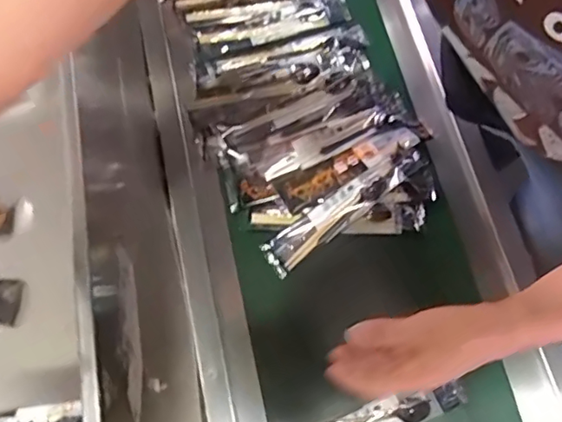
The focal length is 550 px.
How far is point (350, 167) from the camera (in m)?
0.744
